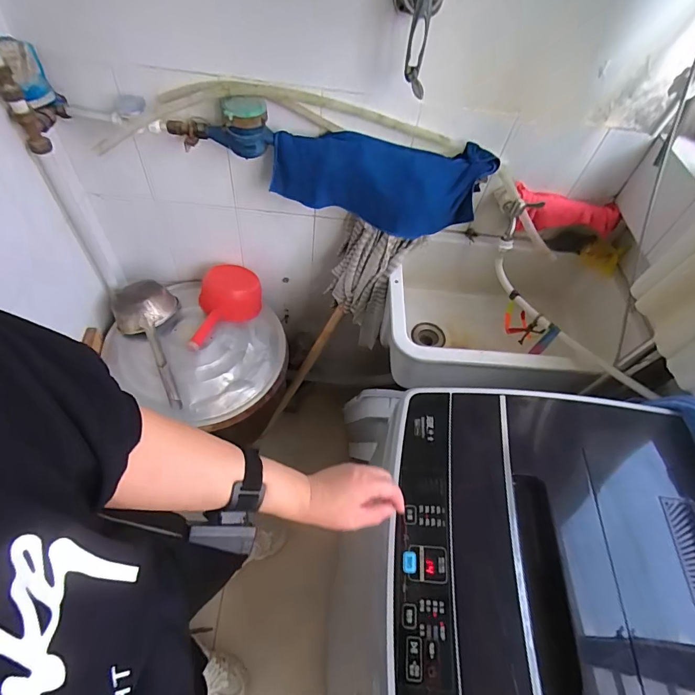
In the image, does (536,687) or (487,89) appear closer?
(536,687)

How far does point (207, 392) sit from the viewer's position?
0.974m

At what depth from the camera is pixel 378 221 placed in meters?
0.919

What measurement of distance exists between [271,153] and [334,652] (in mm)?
1401

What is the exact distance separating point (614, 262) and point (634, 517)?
0.652 meters

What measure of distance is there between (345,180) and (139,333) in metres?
0.619

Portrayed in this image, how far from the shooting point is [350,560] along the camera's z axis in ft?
4.522

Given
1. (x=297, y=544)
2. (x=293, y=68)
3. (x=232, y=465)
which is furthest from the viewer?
(x=297, y=544)

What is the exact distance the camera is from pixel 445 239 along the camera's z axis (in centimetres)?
104.4

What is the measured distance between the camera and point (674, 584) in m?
0.981

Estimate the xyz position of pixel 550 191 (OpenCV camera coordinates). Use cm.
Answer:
(46.1, -35.4, 92.5)

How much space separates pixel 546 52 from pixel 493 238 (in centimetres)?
39.5

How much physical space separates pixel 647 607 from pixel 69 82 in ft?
5.485

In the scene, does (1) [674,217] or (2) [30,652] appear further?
(1) [674,217]

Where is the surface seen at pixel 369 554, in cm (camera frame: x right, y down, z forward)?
(7.3, 69.6, 136.7)

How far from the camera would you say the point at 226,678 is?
1.001 meters

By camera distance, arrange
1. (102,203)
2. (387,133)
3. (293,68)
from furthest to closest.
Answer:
(102,203), (387,133), (293,68)

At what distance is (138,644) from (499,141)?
961mm

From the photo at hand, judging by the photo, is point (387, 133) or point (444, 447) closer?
point (444, 447)

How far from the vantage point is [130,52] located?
674 millimetres

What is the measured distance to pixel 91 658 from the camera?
0.255m

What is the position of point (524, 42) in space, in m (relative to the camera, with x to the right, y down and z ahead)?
(0.302, -0.520, 0.695)

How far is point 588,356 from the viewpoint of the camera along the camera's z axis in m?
0.832
